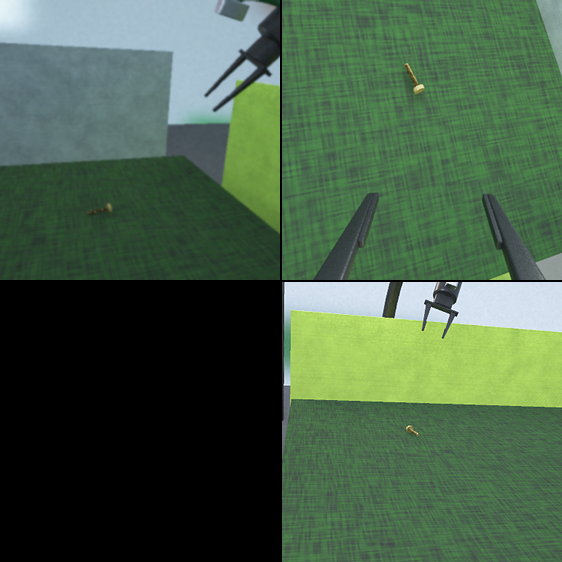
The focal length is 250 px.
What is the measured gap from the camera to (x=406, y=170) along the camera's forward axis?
38.3cm

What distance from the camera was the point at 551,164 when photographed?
0.446 m

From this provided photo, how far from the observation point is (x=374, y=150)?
37.8 cm

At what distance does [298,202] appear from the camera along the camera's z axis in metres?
0.339

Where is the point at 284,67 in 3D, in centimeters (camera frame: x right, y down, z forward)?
(-20.6, -10.9, 37.6)

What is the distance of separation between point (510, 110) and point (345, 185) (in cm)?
31.3

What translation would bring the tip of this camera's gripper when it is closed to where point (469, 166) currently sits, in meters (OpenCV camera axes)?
(0.073, 0.014, 0.274)

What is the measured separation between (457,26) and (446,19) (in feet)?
0.081

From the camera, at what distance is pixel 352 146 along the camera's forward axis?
1.220 feet

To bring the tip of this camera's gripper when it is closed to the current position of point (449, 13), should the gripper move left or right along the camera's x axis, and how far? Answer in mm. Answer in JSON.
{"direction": "right", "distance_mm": 48}

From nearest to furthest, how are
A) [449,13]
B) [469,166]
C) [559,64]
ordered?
1. [469,166]
2. [449,13]
3. [559,64]

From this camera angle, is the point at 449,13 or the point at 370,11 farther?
the point at 449,13

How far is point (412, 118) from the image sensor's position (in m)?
0.405

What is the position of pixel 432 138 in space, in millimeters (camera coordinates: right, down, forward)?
(17, -2, 404)

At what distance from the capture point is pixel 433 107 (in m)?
0.418

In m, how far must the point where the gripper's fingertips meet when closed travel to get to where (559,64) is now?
0.765

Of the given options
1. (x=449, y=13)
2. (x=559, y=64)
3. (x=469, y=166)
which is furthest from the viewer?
(x=559, y=64)

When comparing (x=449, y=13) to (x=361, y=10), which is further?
(x=449, y=13)

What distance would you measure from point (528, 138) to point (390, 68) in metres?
0.275

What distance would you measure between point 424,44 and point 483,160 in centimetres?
22.9

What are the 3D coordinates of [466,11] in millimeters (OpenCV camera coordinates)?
(87, -252, 482)

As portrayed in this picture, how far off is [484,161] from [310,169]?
27.1 centimetres

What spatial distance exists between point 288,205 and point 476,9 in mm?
478

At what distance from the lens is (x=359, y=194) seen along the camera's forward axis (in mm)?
359

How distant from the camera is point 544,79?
1.603 ft
